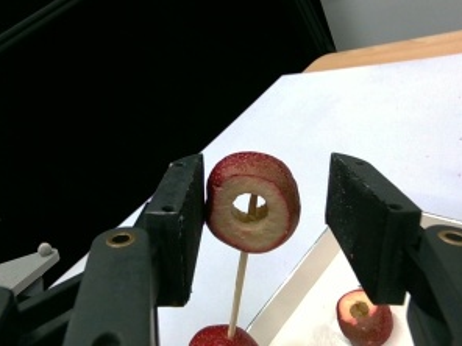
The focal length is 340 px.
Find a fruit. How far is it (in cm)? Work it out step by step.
Position in the image: (364, 317)
Opposite edges: (337, 317), (392, 317)
Size in the image = 392 − 337 = 55 px
Actual size ≈ 2.9 cm
Depth = focal length × actual size / size in the image = 340 × 2.9 / 55 = 17.9 cm
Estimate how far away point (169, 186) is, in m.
0.088
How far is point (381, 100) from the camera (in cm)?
37.6
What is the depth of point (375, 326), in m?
0.178
